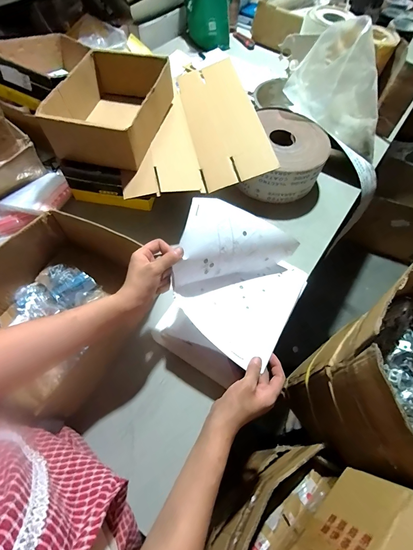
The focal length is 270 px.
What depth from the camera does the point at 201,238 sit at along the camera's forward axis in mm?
489

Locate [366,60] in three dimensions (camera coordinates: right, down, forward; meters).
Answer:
(0.418, -0.563, 0.702)

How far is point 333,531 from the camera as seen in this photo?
1.139 feet

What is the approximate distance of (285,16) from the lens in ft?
3.610

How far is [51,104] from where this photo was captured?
23.44 inches

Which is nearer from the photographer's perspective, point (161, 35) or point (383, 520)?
point (383, 520)

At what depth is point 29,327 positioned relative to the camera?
0.364 metres

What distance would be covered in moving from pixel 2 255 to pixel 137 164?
335 mm

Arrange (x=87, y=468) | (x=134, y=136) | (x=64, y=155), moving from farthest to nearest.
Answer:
(x=64, y=155), (x=134, y=136), (x=87, y=468)

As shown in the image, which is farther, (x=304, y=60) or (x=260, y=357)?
(x=304, y=60)

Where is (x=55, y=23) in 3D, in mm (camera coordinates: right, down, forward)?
(-526, -875, 932)

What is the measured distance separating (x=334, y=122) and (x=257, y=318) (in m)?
0.739

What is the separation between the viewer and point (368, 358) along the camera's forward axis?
0.398 metres

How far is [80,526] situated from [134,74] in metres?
0.880

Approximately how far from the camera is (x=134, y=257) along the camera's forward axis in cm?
43.9

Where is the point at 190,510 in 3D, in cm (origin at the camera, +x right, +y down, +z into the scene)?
(-2.0, 29.8, 33.9)

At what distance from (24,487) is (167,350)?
0.330 metres

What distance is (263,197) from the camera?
2.441 feet

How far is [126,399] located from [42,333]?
0.714 feet

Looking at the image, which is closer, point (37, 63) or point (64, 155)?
point (64, 155)

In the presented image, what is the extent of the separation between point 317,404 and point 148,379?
1.214 ft

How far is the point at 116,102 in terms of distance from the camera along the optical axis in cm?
75.5

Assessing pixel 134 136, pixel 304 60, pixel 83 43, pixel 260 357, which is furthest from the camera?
pixel 83 43
